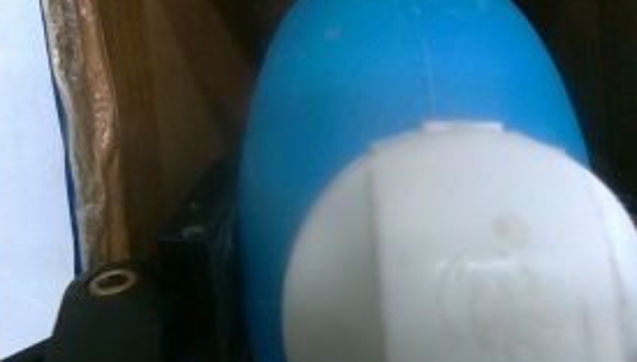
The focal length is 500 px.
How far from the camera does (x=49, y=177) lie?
0.794 feet

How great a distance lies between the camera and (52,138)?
240mm

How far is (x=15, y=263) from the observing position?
251 mm

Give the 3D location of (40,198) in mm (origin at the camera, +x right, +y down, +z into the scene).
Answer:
(-130, 8, 244)

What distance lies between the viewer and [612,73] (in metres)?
0.082

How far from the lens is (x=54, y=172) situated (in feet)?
0.792

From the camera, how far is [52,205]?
0.244 meters

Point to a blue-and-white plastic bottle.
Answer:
(418,221)

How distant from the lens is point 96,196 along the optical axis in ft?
0.232

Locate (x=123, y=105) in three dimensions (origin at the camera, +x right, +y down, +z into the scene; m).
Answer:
(-0.029, -0.011, 0.076)

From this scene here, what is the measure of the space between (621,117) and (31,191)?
0.815ft

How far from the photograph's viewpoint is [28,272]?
0.820 ft

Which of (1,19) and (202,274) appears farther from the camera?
(1,19)

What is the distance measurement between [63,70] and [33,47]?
0.639 feet

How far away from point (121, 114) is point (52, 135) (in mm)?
189

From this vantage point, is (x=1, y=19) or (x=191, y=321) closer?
(x=191, y=321)
